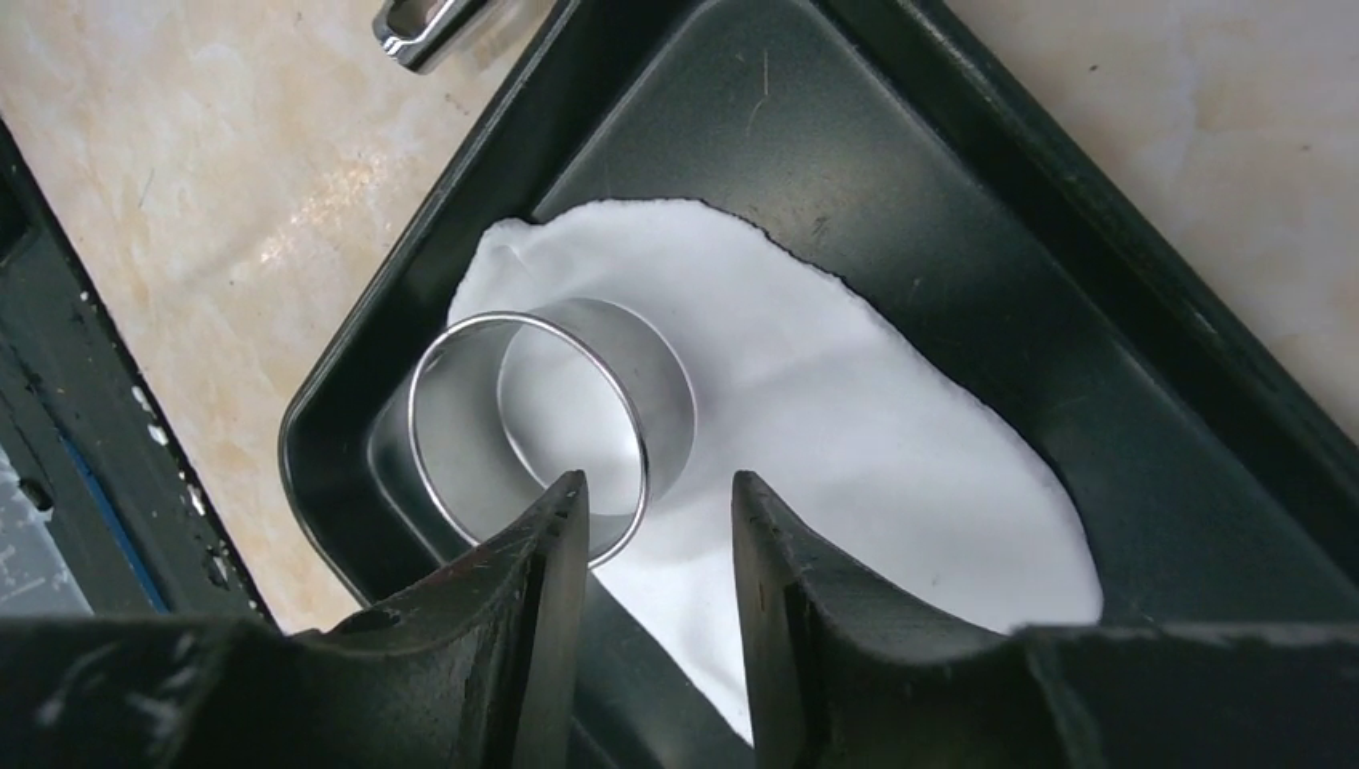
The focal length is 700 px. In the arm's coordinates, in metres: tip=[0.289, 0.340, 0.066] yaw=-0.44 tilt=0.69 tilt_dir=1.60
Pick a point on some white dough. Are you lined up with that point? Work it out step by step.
White dough: at (898, 465)
Where the gripper would land if it went straight down: (722, 424)
Gap right in the picture: about 0.047 m
Gap up in the picture: about -0.004 m
Picture right, in the arm's axes = (cos(yaw), sin(yaw)) = (cos(-0.44), sin(-0.44)) = (0.905, -0.426)
Picture up, in the arm's axes = (-sin(yaw), cos(yaw)) = (0.426, 0.905)
Move = gap right * picture right + gap up * picture up = 0.047 * (0.905, -0.426) + (-0.004) * (0.426, 0.905) = (0.041, -0.024) m
Goal = tip + move = (0.289, 0.340) + (0.041, -0.024) = (0.330, 0.316) m
Distance to move = sqrt(0.041^2 + (-0.024)^2) = 0.048 m
Lined up (within 0.02 m)? 0.048 >= 0.02, so no
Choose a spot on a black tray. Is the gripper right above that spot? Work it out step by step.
Black tray: at (827, 116)
Where the gripper would land if it went straight down: (722, 424)
Gap right in the picture: about 0.024 m
Gap up in the picture: about 0.078 m
Picture right, in the arm's axes = (cos(yaw), sin(yaw)) = (cos(-0.44), sin(-0.44)) = (0.905, -0.426)
Picture up, in the arm's axes = (-sin(yaw), cos(yaw)) = (0.426, 0.905)
Move = gap right * picture right + gap up * picture up = 0.024 * (0.905, -0.426) + 0.078 * (0.426, 0.905) = (0.055, 0.060) m
Goal = tip + move = (0.289, 0.340) + (0.055, 0.060) = (0.344, 0.400) m
Distance to move = sqrt(0.055^2 + 0.060^2) = 0.081 m
Lined up (within 0.02 m)? 0.081 >= 0.02, so no
